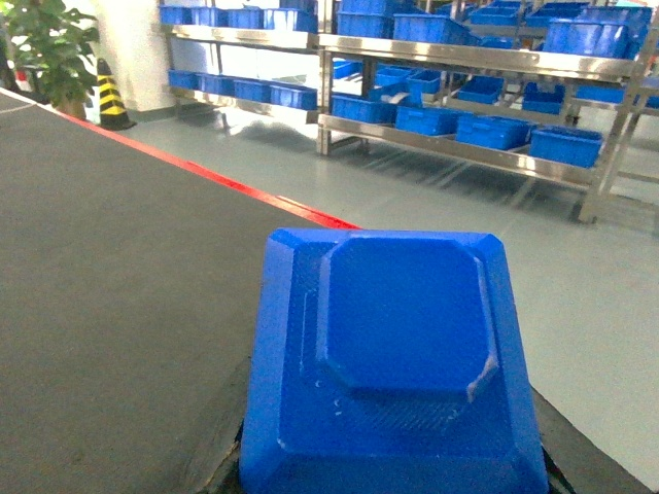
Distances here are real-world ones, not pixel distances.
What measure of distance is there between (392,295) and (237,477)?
0.119 ft

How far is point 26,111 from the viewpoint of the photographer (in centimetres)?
113.7

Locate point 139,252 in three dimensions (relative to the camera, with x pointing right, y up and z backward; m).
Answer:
(-0.257, 0.007, -0.536)

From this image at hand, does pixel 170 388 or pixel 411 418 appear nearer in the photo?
pixel 411 418

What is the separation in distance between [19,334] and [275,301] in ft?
1.444

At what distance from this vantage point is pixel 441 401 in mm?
62

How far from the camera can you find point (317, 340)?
0.210ft

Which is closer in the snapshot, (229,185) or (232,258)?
(232,258)

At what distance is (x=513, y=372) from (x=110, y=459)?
12.35 inches

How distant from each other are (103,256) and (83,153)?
479 mm

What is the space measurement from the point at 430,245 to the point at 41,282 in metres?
0.530

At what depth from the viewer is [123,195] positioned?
0.701 metres

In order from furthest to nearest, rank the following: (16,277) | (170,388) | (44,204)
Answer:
(44,204)
(16,277)
(170,388)

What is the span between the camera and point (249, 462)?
0.061 metres

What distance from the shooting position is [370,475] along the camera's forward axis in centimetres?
6.1

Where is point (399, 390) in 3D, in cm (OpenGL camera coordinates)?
(0.9, -1.9, -6.1)

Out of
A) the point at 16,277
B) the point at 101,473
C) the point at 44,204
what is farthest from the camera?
the point at 44,204

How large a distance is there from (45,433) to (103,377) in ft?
0.192

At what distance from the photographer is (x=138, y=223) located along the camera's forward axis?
2.001ft

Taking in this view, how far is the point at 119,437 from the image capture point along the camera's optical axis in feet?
0.990

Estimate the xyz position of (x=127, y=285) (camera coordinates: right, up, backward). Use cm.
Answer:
(-24.0, -3.2, -47.1)

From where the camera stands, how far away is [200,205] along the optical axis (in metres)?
0.672

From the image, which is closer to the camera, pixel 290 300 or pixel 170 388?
pixel 290 300
